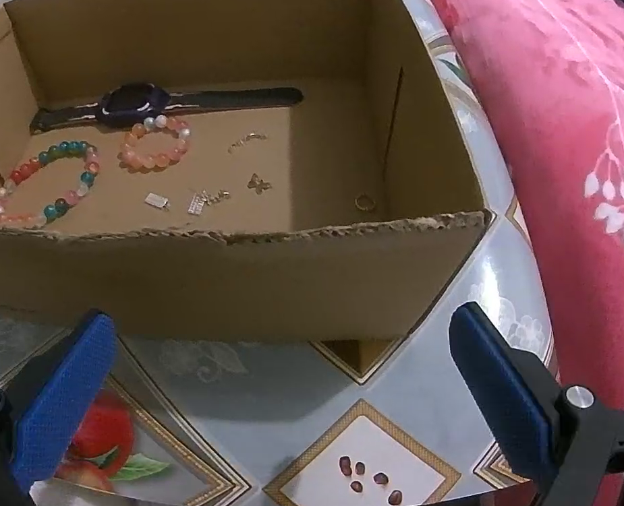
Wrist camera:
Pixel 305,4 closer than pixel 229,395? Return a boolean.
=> false
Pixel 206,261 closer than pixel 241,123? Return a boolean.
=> true
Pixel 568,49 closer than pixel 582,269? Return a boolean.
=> false
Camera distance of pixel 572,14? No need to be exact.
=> about 36 cm
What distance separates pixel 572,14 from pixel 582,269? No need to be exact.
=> about 35 cm
